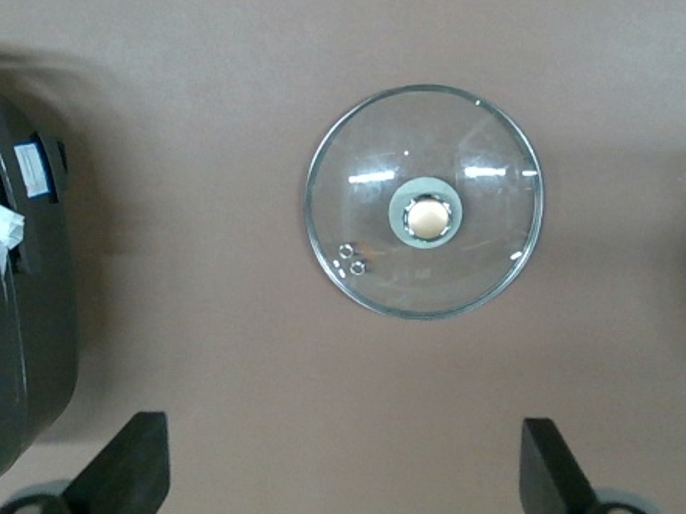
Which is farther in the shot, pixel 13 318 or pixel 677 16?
pixel 677 16

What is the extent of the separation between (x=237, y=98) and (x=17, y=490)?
503 millimetres

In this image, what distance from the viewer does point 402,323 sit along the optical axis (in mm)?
637

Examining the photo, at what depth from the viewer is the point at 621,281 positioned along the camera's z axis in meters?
0.62

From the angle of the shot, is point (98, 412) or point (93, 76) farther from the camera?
point (98, 412)

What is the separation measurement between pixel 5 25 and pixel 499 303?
558 mm

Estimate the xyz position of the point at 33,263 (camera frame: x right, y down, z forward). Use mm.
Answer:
(-251, 4, 504)

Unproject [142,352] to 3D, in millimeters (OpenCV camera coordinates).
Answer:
(-211, 101, 656)

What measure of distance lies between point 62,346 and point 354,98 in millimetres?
361

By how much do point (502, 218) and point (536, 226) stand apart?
35 mm

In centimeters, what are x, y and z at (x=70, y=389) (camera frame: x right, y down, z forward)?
(-26.5, 12.9, 60.9)

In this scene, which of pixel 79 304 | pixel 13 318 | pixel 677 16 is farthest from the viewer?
pixel 79 304

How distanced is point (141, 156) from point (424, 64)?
11.56 inches

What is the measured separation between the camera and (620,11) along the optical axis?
21.58 inches

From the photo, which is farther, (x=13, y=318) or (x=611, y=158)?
(x=611, y=158)

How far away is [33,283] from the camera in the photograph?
1.674ft

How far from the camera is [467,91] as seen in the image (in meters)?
0.57

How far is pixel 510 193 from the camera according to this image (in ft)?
1.95

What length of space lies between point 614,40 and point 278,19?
0.33m

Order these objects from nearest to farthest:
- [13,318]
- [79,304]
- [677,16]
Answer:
[13,318] < [677,16] < [79,304]

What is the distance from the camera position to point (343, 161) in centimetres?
59.3

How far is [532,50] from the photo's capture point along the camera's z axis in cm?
56.1

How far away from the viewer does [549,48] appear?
1.837 ft
